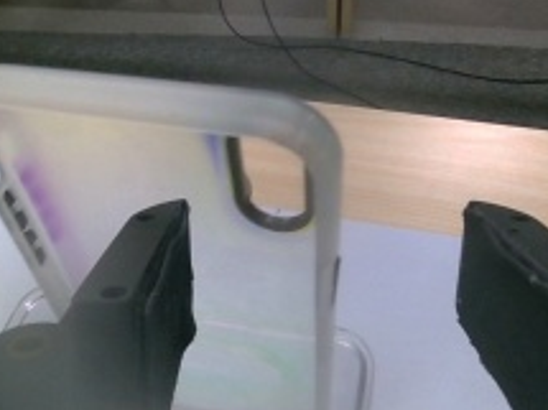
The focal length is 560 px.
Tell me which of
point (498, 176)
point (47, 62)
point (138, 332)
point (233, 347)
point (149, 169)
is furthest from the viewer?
point (47, 62)

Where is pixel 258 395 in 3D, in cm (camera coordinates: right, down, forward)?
(-0.5, 6.3, 18.1)

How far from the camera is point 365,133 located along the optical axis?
0.324 m

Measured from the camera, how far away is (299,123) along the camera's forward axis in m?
0.089

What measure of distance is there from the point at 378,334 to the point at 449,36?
1444 mm

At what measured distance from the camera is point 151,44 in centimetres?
157.3

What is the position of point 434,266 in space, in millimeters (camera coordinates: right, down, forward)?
(70, 27, 239)

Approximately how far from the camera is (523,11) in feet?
5.065

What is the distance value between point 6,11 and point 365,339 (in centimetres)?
187.0

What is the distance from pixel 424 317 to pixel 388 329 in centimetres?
1.6

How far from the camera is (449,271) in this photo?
238mm

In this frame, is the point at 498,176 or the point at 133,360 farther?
the point at 498,176

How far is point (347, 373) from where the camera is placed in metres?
0.209

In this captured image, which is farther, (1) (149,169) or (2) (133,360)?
(1) (149,169)

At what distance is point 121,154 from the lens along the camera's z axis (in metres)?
0.104

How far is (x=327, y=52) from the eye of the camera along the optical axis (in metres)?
1.496

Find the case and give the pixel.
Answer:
[159, 159]

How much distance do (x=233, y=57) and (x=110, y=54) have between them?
35.2 cm
